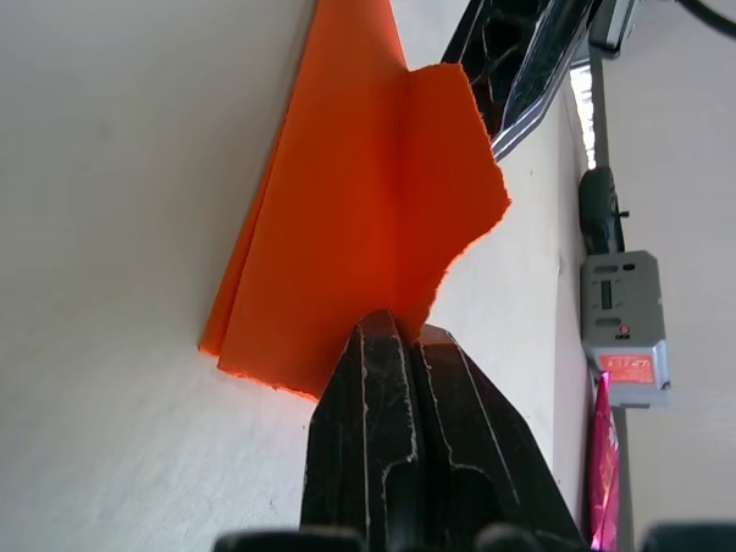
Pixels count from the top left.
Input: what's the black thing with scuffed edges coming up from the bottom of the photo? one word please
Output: gripper
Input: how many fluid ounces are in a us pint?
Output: 16 fluid ounces
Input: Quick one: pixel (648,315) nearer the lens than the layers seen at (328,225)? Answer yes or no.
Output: No
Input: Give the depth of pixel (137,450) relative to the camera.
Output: 3.0 in
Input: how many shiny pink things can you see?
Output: just one
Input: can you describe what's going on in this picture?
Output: a black robot gripper is at the edge of a folded orange sheet on a pale surface, and another dark, scuffed robot part reaches in from the top. off to the right there's a grey box-shaped device with a small display and a red label, plus a shiny pink item next to it.
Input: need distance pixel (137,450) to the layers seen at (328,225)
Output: 2.2 in
